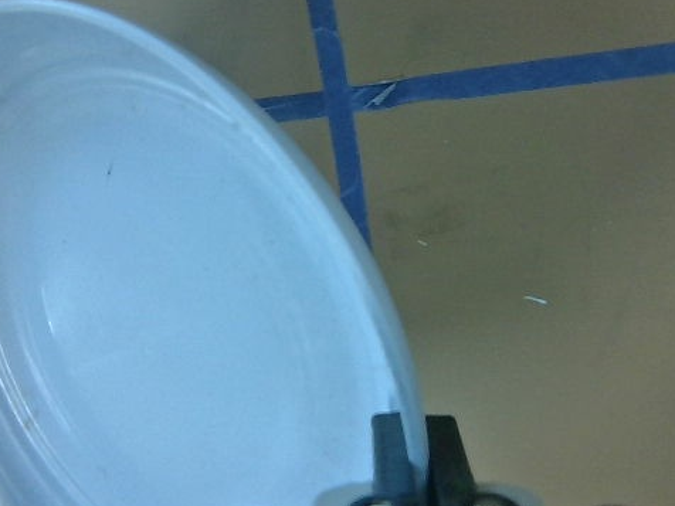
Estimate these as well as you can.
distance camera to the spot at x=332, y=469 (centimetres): 17
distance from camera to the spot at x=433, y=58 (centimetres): 23
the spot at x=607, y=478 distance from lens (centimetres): 27
